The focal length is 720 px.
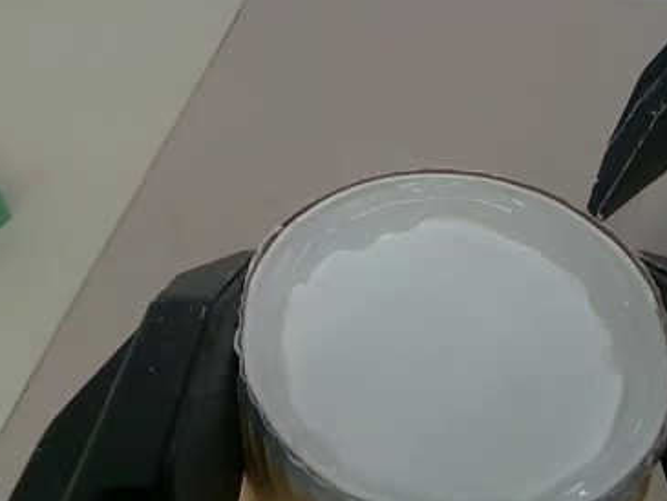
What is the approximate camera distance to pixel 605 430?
0.239 ft

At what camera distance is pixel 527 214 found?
94 millimetres

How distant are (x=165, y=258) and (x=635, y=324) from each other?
0.974 ft

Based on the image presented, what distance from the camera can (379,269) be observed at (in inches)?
3.53

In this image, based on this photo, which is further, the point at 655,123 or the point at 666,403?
the point at 655,123

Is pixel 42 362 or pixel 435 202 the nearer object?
pixel 435 202

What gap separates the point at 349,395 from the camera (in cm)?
7.7

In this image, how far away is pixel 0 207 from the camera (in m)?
0.37

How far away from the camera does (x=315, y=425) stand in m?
0.07

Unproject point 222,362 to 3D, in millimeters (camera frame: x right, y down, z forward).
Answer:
(-12, 12, 77)

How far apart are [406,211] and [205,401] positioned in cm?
3.9

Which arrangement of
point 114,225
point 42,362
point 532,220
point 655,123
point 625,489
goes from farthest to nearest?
point 114,225
point 42,362
point 655,123
point 532,220
point 625,489

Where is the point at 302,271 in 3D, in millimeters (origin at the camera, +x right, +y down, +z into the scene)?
(-4, 2, 88)

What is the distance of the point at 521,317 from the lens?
8.4 cm

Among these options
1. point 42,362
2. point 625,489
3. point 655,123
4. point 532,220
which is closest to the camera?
point 625,489

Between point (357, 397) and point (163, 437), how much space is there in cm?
2.2

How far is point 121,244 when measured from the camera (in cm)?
36.2

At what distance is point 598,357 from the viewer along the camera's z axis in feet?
0.26

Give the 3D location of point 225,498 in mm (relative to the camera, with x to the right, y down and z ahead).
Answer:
(-11, 26, 76)

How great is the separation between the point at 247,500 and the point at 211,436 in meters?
0.02

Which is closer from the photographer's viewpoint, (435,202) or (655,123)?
(435,202)

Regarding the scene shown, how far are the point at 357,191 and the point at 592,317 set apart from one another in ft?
0.11
